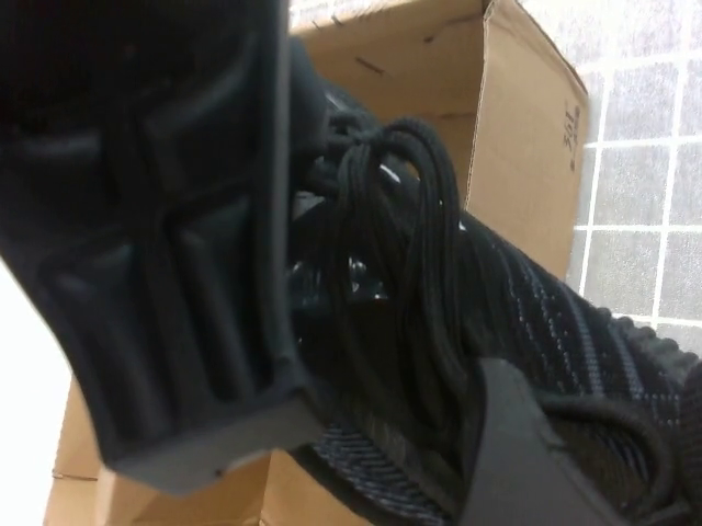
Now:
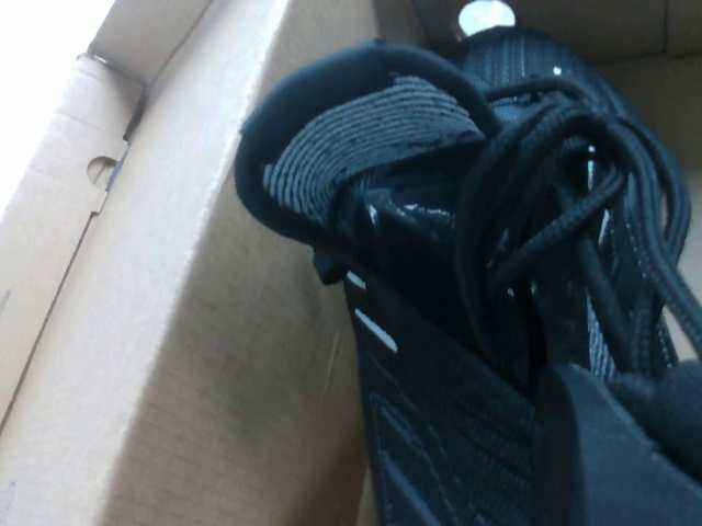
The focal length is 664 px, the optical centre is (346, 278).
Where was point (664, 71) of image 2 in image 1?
[440, 121]
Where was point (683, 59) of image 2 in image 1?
[450, 113]
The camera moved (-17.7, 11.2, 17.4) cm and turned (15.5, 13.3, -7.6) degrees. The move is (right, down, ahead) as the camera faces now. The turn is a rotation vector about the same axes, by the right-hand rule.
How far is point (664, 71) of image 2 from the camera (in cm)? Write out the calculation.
Same point in image 1: (440, 121)
Lens distortion: small
Without the rotation = (440, 121) rotated by (-15.5, -13.3, 7.6) degrees = (292, 307)
Shift in x = 292 − 664 = -372 px
Pixels from centre = 292 − 346 = -54 px
Depth = (focal length × move right − pixels from centre × move ahead) ÷ shift = (664 × (-17.7) − (-54) × 17.4) ÷ (-372) = (-11752.8 − (-939.6)) ÷ (-372) = -10813.2 ÷ (-372) = 29.1 cm
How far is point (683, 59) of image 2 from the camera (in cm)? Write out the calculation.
Same point in image 1: (450, 113)
Lens distortion: small
Without the rotation = (450, 113) rotated by (-15.5, -13.3, 7.6) degrees = (302, 301)
Shift in x = 302 − 683 = -381 px
Pixels from centre = 302 − 346 = -44 px
Depth = (focal length × move right − pixels from centre × move ahead) ÷ shift = (664 × (-17.7) − (-44) × 17.4) ÷ (-381) = (-11752.8 − (-765.6)) ÷ (-381) = -10987.2 ÷ (-381) = 28.8 cm
